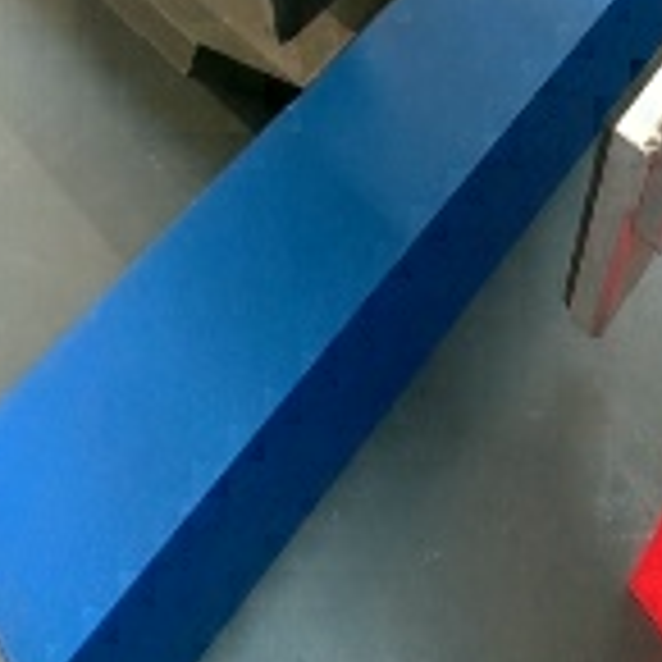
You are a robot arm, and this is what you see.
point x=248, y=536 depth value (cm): 13.4
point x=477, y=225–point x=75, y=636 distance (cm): 9.3
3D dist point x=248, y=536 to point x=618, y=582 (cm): 7.2
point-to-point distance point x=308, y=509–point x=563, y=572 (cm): 5.2
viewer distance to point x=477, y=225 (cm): 14.8
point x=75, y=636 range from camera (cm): 11.0
